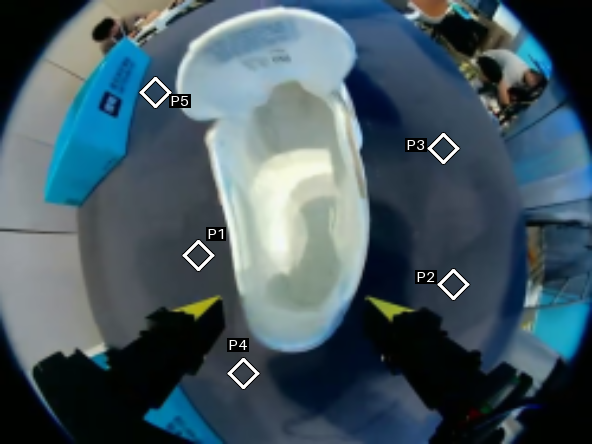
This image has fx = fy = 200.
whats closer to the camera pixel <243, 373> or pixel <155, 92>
Pixel <243, 373>.
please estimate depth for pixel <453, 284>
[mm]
166 millimetres.
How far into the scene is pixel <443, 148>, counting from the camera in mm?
172 millimetres.
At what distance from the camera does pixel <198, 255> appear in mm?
214 millimetres.
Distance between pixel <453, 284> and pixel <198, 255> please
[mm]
309 millimetres.
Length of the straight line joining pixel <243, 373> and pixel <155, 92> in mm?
521 millimetres.
